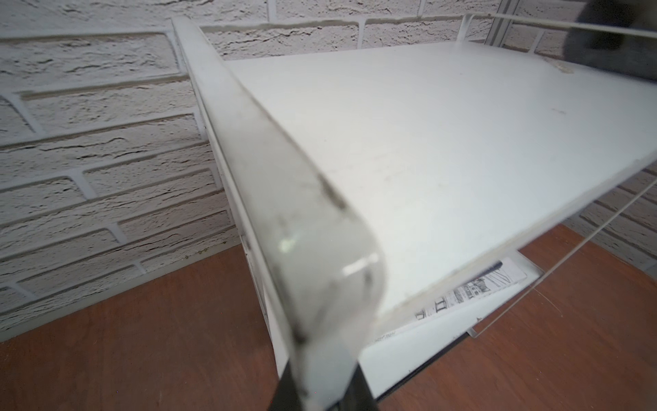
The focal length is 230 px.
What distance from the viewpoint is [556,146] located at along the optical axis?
0.100 metres

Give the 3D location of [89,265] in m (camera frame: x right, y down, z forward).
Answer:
(-0.395, 0.085, 0.387)

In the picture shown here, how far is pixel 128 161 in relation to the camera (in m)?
0.336

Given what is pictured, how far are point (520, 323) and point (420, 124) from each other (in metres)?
0.475

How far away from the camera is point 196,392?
31.5 centimetres

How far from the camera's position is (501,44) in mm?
584

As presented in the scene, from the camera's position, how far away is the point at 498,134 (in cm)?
10.1

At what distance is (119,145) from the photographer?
319mm

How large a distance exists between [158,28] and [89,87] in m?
0.105

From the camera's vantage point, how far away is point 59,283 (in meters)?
0.377

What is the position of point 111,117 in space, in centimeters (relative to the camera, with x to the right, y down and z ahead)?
(-27.6, -11.4, 30.0)

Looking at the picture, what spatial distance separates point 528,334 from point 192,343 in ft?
1.807

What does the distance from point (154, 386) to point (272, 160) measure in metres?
0.417

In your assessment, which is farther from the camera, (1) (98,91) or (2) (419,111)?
(1) (98,91)

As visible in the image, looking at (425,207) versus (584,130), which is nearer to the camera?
(425,207)

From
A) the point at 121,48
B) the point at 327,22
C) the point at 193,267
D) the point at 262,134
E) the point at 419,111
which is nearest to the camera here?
the point at 262,134

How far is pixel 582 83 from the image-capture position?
17.3cm

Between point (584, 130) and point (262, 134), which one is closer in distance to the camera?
point (262, 134)

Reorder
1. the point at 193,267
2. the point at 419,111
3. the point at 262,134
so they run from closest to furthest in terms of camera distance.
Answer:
the point at 262,134, the point at 419,111, the point at 193,267

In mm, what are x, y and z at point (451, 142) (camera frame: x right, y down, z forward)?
(52, -26, 94)

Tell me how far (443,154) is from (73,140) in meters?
0.422

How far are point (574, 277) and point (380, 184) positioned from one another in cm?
64.8

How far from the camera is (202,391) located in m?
0.315
